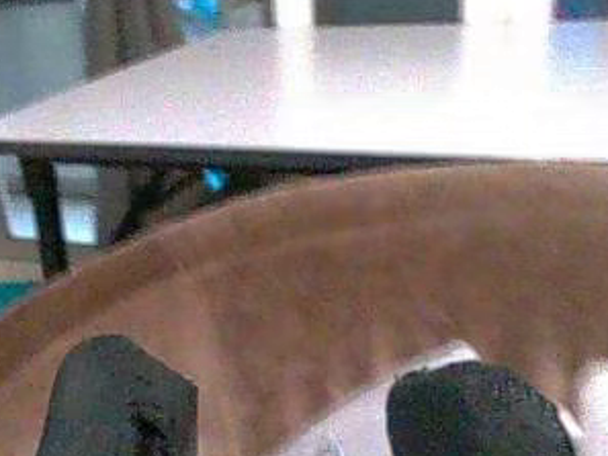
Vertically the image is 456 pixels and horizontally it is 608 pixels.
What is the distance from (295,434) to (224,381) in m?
0.054

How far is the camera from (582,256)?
0.515 m

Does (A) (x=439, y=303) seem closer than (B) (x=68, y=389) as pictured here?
No

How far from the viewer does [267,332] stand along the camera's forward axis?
0.511 meters

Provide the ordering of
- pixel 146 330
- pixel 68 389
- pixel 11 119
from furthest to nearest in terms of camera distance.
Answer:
pixel 11 119, pixel 146 330, pixel 68 389

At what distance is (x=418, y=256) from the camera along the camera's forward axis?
527mm

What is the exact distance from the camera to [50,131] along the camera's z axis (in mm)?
807

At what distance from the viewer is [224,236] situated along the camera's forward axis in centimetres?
54.9

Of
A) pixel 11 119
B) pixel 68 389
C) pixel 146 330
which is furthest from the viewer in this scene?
pixel 11 119

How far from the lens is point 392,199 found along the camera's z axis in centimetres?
55.8

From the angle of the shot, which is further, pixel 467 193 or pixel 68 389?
pixel 467 193

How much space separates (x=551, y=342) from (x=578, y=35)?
63.3cm

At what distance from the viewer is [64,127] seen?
32.18 inches

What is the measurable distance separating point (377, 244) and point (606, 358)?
0.150m

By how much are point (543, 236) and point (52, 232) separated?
53.8 cm

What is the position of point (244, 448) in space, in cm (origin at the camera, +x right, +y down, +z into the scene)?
(-3.6, 13.3, 49.3)

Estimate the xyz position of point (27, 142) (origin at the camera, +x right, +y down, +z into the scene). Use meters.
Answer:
(-0.262, -0.082, 0.784)

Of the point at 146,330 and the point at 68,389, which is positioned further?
the point at 146,330

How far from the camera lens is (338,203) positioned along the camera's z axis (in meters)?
0.561

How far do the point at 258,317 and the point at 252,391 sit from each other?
0.150 ft

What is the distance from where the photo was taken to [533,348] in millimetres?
499

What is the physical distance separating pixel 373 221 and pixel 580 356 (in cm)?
14.9

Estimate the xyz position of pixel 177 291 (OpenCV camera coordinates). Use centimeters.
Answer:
(-8.0, 4.0, 51.9)
